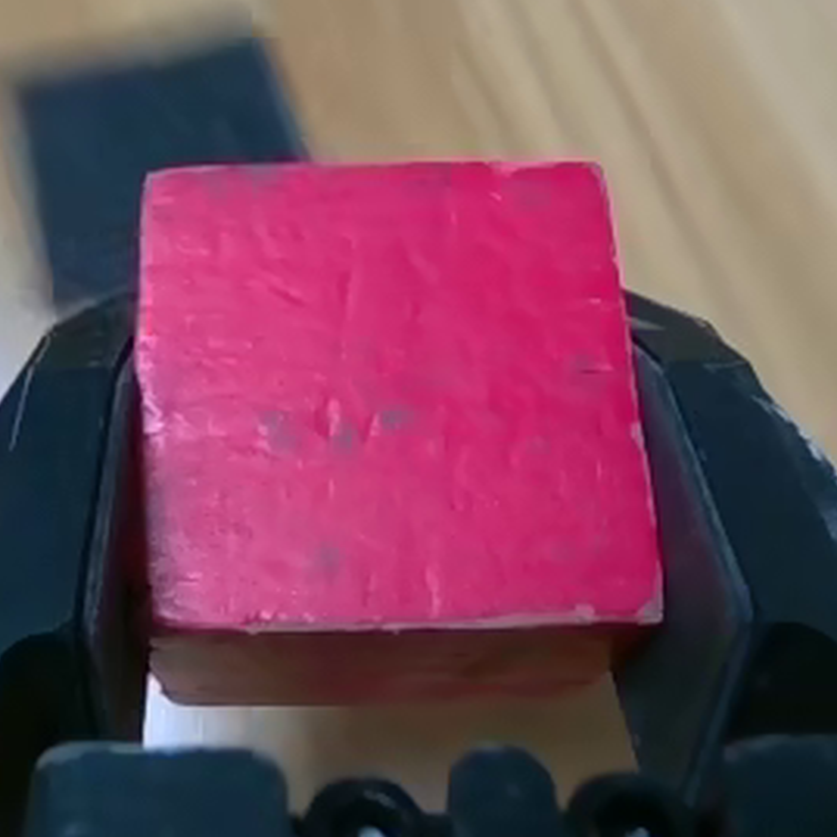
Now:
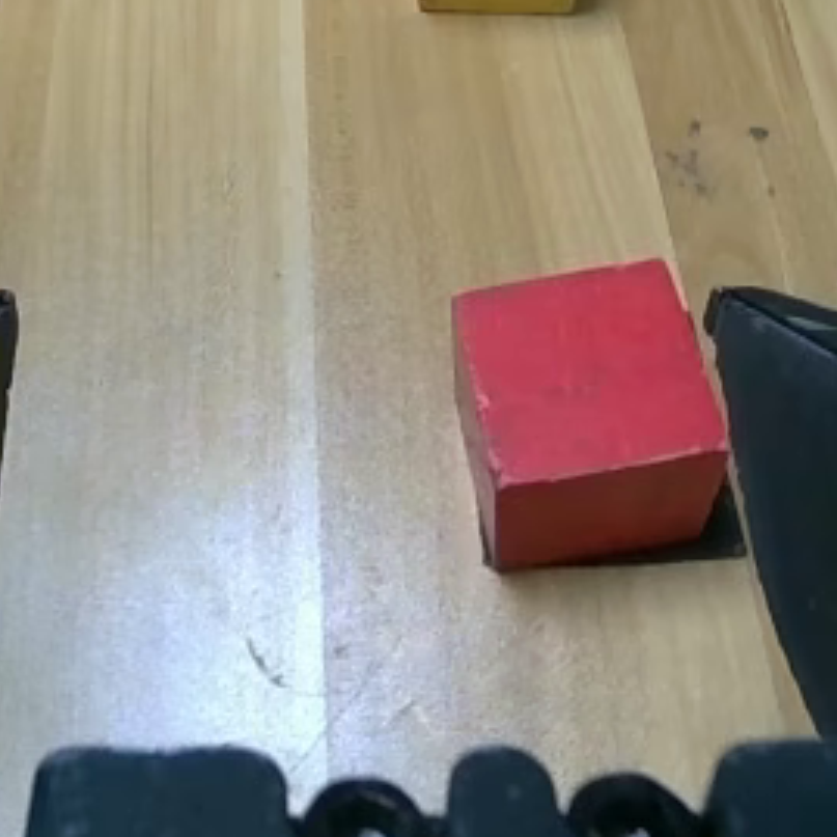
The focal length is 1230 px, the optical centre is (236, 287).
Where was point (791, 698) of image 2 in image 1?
hidden
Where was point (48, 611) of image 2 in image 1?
out of view
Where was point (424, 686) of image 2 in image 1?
out of view
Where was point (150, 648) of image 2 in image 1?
out of view
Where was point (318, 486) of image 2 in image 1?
out of view
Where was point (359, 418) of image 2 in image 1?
out of view
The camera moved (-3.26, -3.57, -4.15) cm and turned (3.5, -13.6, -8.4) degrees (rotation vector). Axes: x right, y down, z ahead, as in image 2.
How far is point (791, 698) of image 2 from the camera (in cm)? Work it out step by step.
Match in image 1: hidden, so can't triangulate
Estimated depth: about 21.4 cm
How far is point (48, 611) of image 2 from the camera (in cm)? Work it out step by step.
Match in image 1: out of view, so can't triangulate
Estimated depth: about 24.3 cm
